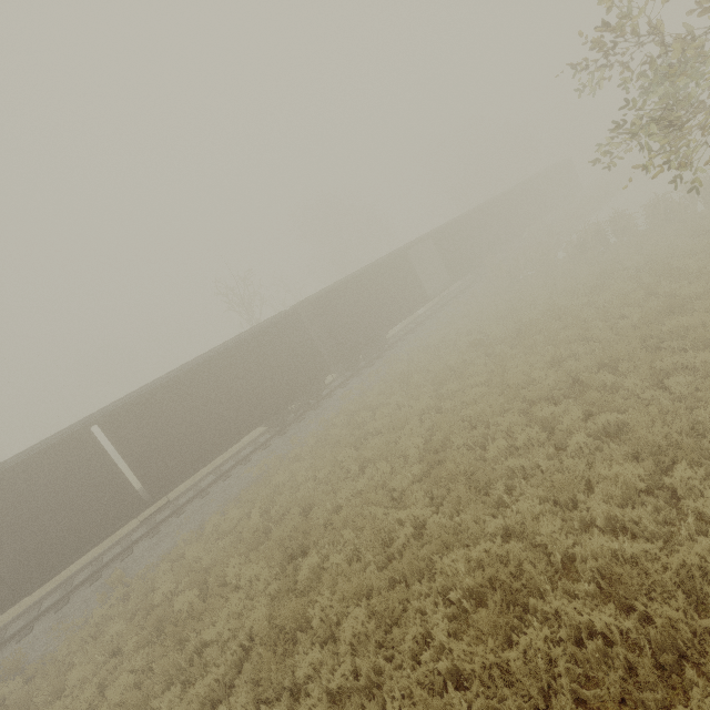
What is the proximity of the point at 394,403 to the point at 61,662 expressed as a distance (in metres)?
12.2

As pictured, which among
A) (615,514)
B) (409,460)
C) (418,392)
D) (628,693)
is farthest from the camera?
(418,392)

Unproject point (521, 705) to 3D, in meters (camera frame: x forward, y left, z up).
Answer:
(4.21, -1.98, -4.15)

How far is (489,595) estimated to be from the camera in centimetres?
545

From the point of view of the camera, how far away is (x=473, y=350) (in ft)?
48.5

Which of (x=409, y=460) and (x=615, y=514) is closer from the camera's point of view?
(x=615, y=514)

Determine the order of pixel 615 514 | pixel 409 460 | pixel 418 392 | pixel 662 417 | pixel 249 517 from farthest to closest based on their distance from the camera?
pixel 418 392 > pixel 249 517 > pixel 409 460 > pixel 662 417 > pixel 615 514

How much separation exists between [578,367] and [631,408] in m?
2.49

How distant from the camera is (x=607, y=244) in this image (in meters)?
19.8

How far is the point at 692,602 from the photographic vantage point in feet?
14.1

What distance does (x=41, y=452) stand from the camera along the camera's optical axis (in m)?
11.3

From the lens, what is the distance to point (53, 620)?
11.2 metres

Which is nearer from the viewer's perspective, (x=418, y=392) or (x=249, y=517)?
(x=249, y=517)

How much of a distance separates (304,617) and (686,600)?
5924mm

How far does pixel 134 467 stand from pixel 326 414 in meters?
7.83

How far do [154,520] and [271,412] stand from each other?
20.7 feet

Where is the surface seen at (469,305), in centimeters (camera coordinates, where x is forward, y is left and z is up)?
(2292, -741, 319)

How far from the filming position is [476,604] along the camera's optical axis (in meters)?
5.73

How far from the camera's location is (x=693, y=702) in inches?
131

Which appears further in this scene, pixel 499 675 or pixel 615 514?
pixel 615 514

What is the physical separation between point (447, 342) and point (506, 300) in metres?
3.81

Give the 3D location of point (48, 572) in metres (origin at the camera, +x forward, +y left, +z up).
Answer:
(11.18, 9.66, -6.87)

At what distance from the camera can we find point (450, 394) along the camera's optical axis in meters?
12.5
